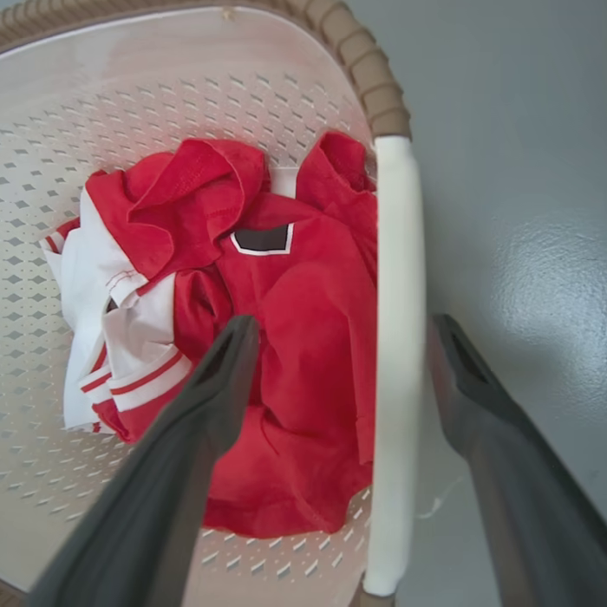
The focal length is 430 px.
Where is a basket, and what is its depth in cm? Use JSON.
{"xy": [106, 70], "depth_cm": 17.4}
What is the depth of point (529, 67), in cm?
21.2
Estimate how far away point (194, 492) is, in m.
0.068
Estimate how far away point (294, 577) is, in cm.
17.0
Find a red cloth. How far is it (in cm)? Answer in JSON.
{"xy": [191, 209], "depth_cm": 23.0}
